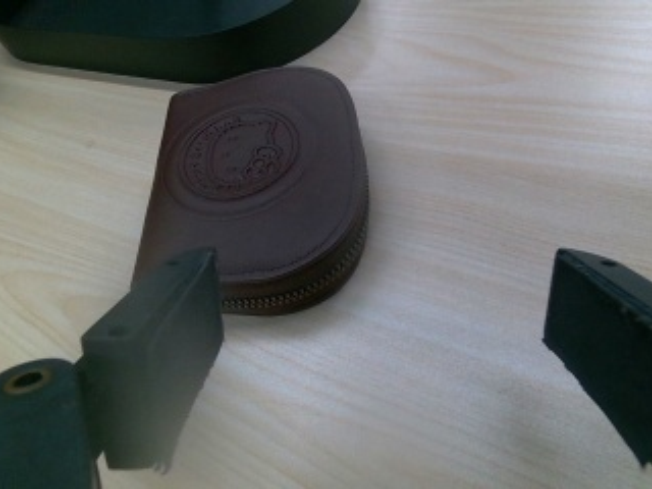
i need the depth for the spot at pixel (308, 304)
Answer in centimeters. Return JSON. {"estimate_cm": 15.9}
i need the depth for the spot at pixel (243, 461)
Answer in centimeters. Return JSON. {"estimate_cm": 14.0}
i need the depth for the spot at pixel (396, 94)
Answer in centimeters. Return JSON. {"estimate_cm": 21.1}
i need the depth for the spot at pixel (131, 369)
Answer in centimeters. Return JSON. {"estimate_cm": 6.6}
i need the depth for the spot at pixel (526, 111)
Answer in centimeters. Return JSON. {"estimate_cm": 18.7}
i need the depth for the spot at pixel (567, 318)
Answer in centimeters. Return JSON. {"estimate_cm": 8.7}
